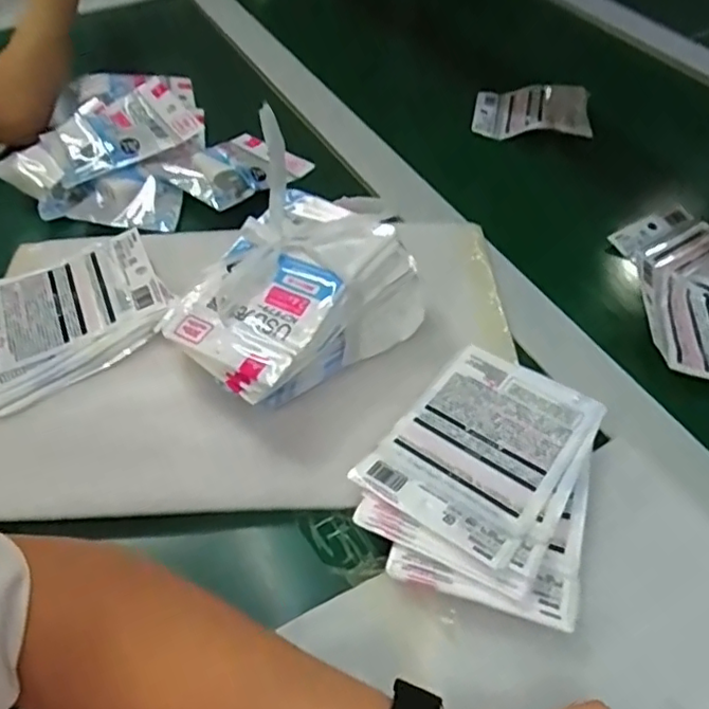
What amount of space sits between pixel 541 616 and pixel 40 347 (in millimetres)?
375

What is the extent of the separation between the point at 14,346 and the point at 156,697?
0.953 ft

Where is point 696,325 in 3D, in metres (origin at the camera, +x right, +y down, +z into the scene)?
(0.262, -0.022, 0.482)

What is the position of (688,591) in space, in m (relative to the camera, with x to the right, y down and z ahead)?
(0.196, 0.139, 0.370)

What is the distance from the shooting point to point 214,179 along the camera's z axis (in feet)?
1.846

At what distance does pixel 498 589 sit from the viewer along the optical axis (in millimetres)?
332

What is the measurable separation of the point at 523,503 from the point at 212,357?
0.212m

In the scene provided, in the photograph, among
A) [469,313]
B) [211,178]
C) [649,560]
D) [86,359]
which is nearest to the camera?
[649,560]

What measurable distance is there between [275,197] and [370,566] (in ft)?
0.847

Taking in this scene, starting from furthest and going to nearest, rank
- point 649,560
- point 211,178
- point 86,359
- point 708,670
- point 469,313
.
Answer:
point 211,178, point 469,313, point 86,359, point 649,560, point 708,670

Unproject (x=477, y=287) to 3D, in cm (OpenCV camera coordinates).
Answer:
(10.2, -5.5, 51.8)

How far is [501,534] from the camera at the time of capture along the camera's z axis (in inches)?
13.63

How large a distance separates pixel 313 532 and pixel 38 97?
0.570 metres

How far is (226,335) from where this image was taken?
40.8 cm

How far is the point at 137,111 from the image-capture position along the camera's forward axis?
60.6 cm

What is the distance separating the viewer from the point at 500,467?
1.254ft

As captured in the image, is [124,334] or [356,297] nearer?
[356,297]

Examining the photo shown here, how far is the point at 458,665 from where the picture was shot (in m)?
0.339

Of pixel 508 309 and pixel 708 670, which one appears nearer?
pixel 708 670

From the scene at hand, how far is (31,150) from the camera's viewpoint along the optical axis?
0.578m

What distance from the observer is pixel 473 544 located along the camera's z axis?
33.9 centimetres

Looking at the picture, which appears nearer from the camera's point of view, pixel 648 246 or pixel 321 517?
pixel 321 517
